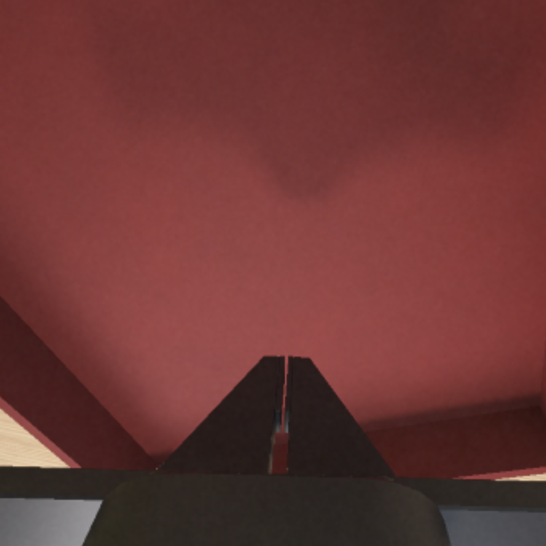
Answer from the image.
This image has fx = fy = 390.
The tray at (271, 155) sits 5.3 inches from the camera.
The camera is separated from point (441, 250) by 5.6 inches.
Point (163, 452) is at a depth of 8.9 inches.
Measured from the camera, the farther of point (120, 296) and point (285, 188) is point (120, 296).
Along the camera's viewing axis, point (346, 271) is 6.0 inches out.
